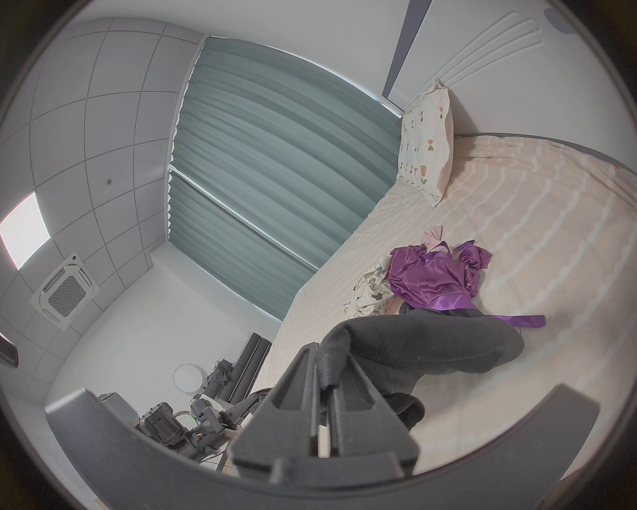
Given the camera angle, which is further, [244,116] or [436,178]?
[244,116]

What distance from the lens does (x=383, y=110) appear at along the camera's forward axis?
3.633 ft

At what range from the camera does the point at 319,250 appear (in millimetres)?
2024

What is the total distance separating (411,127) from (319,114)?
36.28 inches

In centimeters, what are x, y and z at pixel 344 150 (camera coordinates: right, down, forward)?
(22.9, -92.5, 136.8)

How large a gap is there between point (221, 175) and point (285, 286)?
172.7 centimetres

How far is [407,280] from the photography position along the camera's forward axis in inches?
15.57

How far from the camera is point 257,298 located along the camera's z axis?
288.0cm

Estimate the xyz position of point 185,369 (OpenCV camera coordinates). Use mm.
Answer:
(-2089, 1802, 1980)

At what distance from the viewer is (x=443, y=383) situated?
0.713 ft

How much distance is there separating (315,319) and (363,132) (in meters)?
1.499

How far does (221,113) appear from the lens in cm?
133.0

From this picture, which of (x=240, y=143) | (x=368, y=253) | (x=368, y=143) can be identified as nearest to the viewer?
(x=368, y=253)

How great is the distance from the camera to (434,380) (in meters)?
0.236

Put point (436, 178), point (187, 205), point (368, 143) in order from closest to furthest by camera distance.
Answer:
point (436, 178) < point (368, 143) < point (187, 205)

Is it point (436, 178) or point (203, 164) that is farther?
point (203, 164)

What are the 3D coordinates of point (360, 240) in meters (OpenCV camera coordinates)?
(0.285, -0.101, 1.139)

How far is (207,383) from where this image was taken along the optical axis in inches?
76.01

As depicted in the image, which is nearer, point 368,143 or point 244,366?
point 368,143

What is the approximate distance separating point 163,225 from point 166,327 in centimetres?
175.5

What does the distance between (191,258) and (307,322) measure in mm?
2847

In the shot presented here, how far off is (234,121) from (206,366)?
339.1 centimetres

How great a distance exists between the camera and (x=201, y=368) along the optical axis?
2.120m
